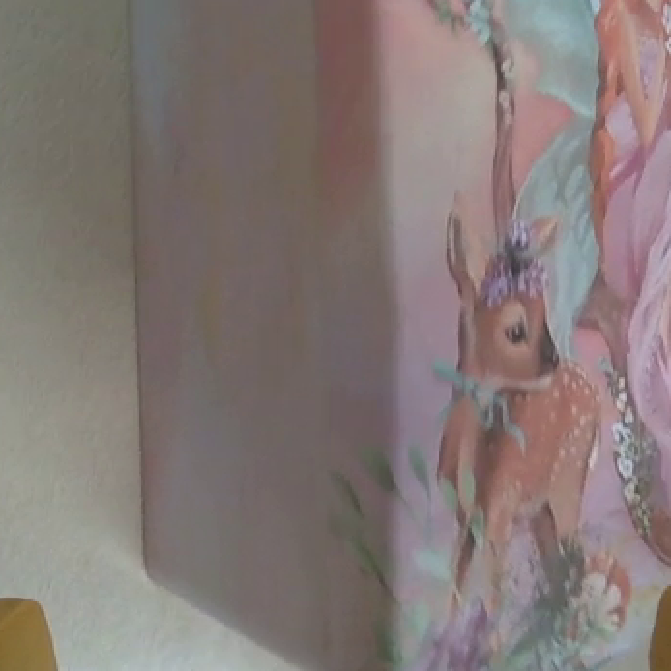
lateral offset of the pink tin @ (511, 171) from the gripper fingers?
2.7 cm to the right or so.
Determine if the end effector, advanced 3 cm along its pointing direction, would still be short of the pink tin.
Yes
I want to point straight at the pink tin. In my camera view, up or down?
In the picture, up.
